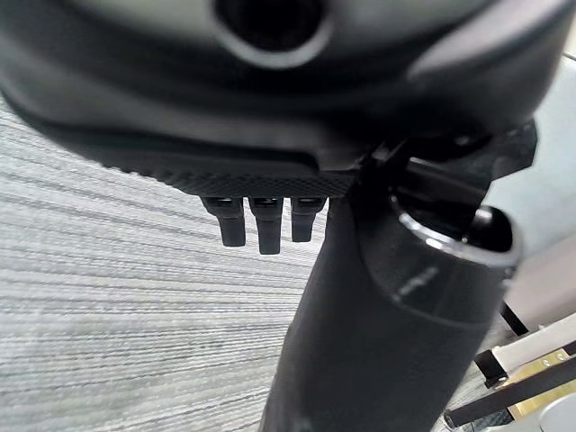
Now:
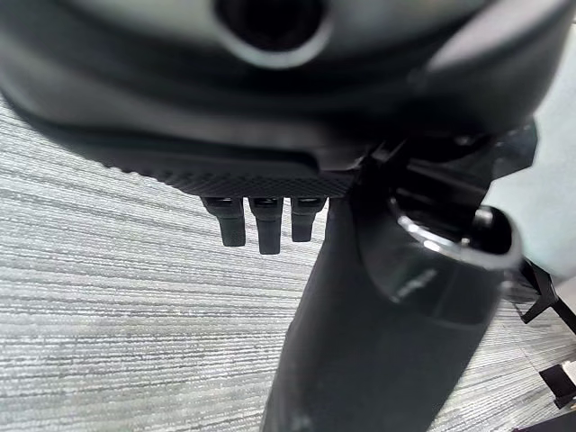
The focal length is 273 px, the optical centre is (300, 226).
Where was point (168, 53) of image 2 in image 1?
on the gripper
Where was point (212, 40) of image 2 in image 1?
on the gripper
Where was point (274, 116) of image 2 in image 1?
on the gripper
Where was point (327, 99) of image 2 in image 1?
on the gripper
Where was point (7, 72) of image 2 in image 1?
on the gripper
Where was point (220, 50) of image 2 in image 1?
on the gripper
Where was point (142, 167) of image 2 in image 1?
on the gripper
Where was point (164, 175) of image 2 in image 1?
on the gripper
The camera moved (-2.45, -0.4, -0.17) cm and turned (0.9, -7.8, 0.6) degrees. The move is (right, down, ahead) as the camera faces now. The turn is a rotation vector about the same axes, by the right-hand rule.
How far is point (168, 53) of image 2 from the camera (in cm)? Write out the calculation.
Match in image 1: it moves with the camera, so can't triangulate
Depth by eye ≈ 4.2 cm
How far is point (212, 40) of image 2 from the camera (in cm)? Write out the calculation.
Match in image 1: it moves with the camera, so can't triangulate
Depth by eye ≈ 4.2 cm
